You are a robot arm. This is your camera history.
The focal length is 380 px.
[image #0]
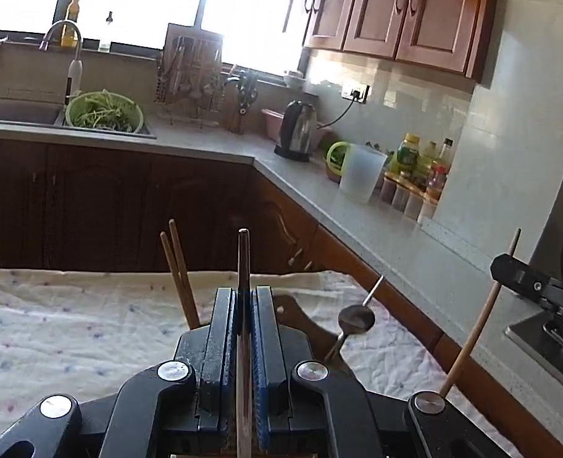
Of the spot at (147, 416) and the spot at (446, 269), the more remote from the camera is the spot at (446, 269).
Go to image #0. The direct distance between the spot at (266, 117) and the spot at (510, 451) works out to 162.7 centimeters.
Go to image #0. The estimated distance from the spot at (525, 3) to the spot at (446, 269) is 74.3 centimeters.
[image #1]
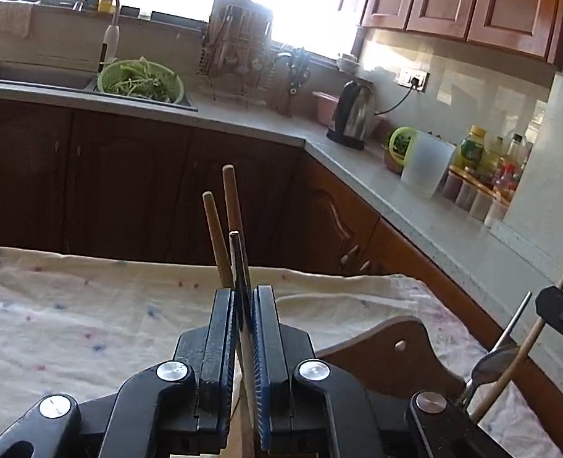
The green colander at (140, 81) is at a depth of 117.1 centimeters.
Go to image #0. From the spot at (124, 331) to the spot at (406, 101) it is 138.0 centimeters.
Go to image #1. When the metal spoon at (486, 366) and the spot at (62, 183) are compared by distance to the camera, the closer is the metal spoon at (486, 366).
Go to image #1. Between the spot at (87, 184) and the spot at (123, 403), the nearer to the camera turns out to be the spot at (123, 403).
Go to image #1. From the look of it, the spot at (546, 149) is 76.1 centimeters from the camera.
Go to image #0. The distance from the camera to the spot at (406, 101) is 144.4 centimeters.
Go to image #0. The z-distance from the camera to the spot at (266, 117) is 174.0 centimeters.
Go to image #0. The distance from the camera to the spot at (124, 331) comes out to 46.8 centimeters.
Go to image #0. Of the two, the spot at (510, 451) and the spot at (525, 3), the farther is the spot at (525, 3).
